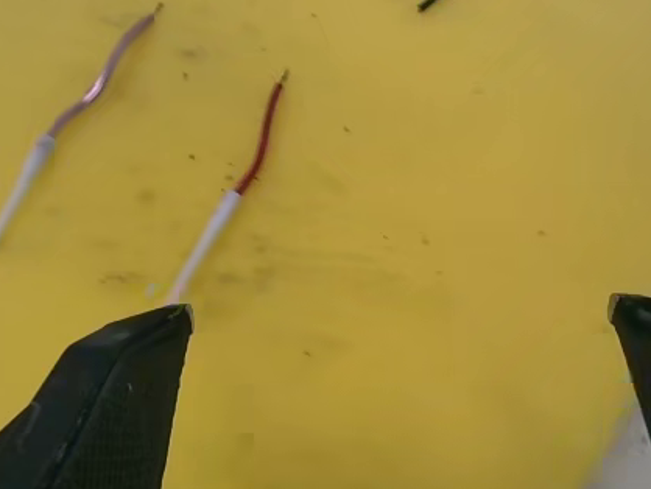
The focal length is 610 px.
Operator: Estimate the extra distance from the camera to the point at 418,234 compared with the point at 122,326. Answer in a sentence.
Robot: The depth of the point at 418,234 exceeds that of the point at 122,326 by 0.120 m.
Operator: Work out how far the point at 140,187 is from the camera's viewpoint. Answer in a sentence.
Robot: In camera coordinates, the point at 140,187 has a depth of 0.201 m.
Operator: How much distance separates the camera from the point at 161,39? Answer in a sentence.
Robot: Along the camera's viewing axis, the point at 161,39 is 0.228 m out.
